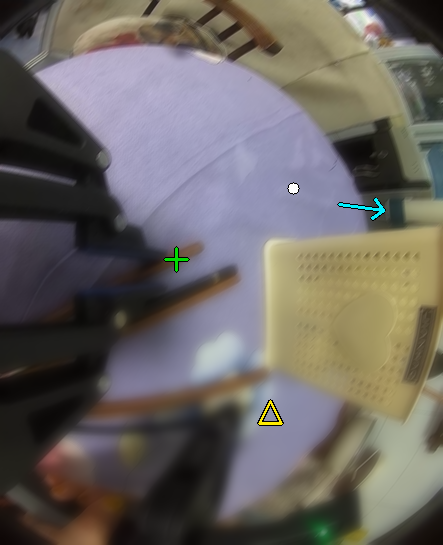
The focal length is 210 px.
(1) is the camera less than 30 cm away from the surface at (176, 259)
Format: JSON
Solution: {"answer": true}
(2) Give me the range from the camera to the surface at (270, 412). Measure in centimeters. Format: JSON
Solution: {"answer_cm": 20.7}
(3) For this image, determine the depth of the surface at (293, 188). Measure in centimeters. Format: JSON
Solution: {"answer_cm": 21.2}
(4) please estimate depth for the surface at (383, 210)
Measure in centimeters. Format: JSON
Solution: {"answer_cm": 51.8}
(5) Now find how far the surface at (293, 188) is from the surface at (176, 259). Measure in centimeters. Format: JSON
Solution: {"answer_cm": 16.3}
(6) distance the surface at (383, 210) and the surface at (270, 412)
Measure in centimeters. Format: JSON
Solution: {"answer_cm": 71.6}
